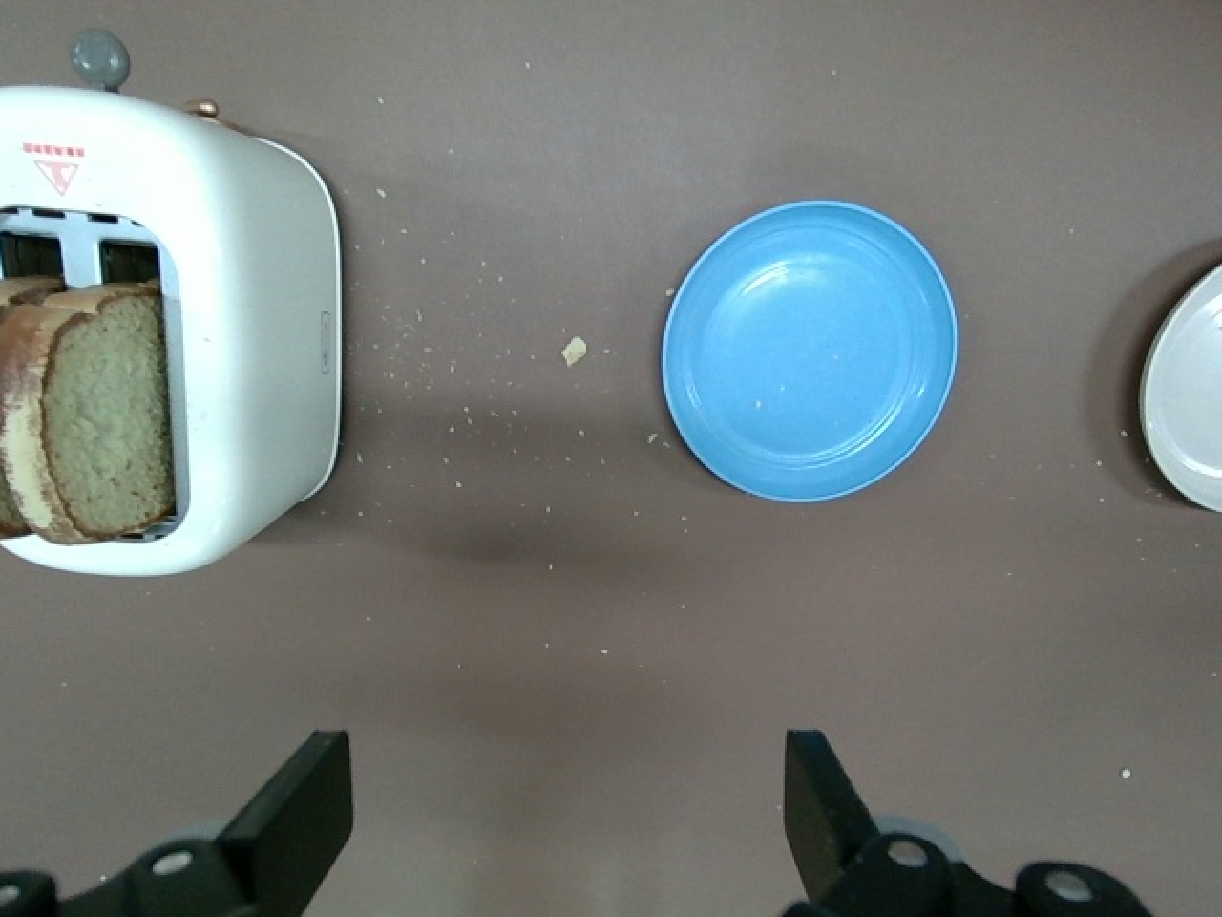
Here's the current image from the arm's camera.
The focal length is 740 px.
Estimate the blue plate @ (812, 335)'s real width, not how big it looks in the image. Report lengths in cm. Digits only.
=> 19.8
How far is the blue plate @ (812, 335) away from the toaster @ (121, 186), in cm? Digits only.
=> 39.2
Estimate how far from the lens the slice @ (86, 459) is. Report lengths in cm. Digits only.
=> 29.9
